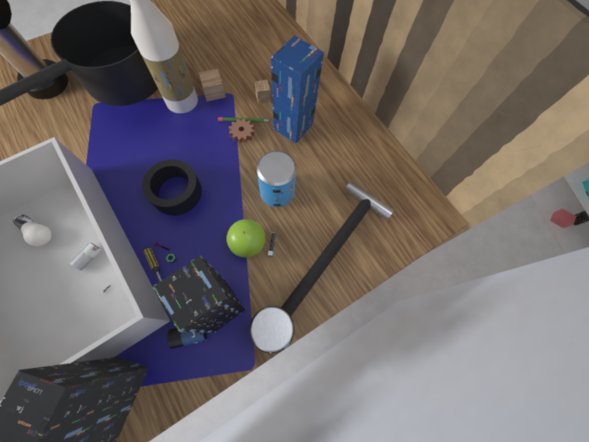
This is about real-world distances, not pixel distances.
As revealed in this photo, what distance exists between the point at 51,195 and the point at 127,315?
1.031 ft

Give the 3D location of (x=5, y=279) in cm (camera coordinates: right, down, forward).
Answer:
(-54.8, 11.1, 58.8)

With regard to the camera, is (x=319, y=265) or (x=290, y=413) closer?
(x=319, y=265)

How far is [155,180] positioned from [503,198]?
67.5 centimetres

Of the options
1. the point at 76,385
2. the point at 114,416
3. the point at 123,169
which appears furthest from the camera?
the point at 123,169

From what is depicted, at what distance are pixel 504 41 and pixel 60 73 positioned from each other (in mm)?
801

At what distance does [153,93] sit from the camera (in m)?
0.75

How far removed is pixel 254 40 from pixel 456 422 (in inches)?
35.59

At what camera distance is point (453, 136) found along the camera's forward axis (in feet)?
1.94

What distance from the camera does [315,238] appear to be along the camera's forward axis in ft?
2.12

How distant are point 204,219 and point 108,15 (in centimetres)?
54.5

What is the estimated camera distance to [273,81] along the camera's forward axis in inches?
23.28

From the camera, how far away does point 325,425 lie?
19.02 inches

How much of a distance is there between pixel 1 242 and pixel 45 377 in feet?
1.38

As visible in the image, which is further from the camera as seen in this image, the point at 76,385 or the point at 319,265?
the point at 319,265

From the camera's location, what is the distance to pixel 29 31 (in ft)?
5.75

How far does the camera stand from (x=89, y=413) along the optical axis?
1.312 ft

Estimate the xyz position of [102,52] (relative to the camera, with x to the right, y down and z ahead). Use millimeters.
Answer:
(-490, -431, 787)

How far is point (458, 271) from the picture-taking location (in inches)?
54.01

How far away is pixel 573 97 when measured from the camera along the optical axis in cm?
39.3

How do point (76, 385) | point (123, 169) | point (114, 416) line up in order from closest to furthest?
point (76, 385) < point (114, 416) < point (123, 169)

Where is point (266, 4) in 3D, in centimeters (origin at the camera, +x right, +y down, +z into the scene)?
(-7.9, -61.8, 88.1)
